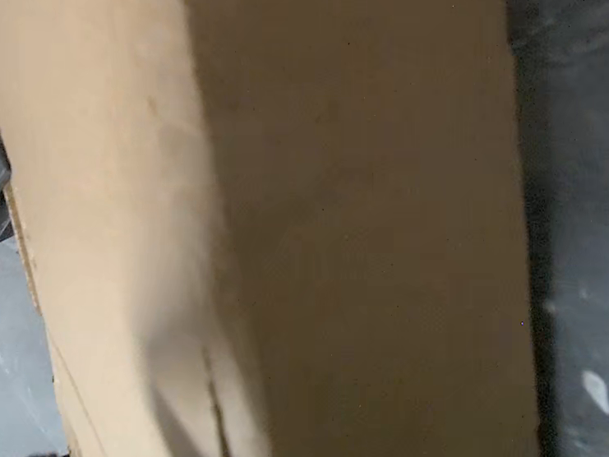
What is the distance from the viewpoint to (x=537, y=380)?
0.106m

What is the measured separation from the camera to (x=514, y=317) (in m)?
0.097

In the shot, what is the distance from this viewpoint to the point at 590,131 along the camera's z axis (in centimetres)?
8.2

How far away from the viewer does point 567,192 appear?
8.9cm

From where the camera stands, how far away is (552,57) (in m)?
0.084

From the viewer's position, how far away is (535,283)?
0.328 feet

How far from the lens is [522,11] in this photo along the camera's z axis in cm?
8.6

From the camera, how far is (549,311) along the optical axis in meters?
0.099

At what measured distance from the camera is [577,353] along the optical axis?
0.096 metres
